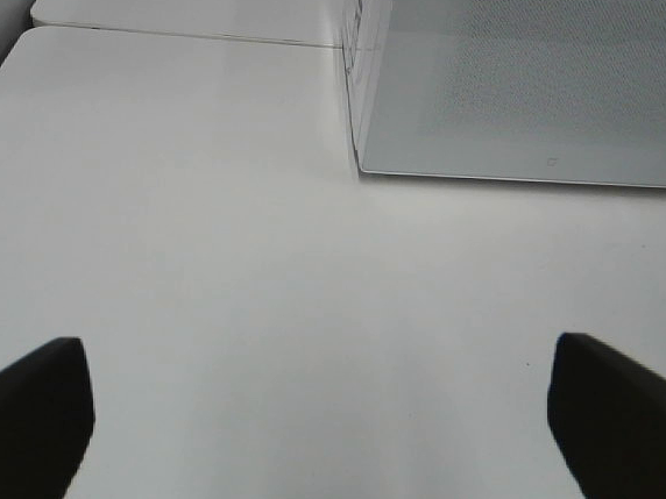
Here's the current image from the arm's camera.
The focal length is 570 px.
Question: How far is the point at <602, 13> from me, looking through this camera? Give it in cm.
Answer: 40.1 centimeters or so.

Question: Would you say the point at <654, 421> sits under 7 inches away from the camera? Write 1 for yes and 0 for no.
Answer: 1

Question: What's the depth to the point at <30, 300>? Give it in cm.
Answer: Around 40.3 centimeters.

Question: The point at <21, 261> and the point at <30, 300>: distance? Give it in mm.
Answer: Approximately 40 millimeters.

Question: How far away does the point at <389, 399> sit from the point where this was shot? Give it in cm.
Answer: Estimated at 37.9 centimeters.

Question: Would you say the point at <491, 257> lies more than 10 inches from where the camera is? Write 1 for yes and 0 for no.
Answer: 1

